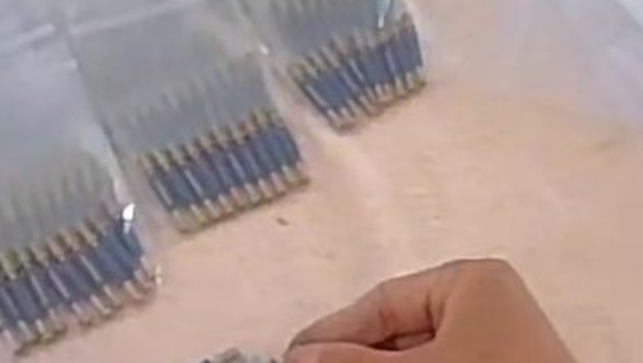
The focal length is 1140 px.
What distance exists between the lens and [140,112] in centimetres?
49.9

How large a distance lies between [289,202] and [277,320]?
0.062m

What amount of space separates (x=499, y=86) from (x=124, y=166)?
6.99 inches

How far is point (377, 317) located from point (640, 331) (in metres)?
0.119

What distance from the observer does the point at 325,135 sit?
509 millimetres

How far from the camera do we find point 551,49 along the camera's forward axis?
0.542 m

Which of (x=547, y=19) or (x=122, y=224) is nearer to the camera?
(x=122, y=224)

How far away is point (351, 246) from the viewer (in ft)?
1.557

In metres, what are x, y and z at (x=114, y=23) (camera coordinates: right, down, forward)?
(-0.091, -0.070, 0.505)

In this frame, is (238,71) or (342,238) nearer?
(342,238)

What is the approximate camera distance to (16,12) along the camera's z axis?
19.25 inches

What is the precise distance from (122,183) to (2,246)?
0.182 ft

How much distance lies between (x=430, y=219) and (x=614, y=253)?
0.079m

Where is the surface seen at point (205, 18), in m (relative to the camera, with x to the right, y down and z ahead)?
(-0.053, -0.075, 0.527)

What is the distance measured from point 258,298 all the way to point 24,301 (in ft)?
0.298

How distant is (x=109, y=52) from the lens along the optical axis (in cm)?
50.0

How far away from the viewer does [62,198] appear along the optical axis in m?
0.472

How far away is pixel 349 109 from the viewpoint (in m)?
0.519

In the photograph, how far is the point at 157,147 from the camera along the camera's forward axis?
1.627ft

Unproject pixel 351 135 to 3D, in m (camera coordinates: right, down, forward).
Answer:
(0.014, -0.021, 0.511)
